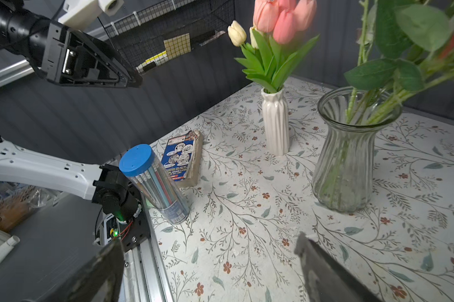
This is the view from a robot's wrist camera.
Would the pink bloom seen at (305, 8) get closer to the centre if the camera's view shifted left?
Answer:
no
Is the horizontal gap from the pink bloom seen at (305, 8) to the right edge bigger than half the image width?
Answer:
no
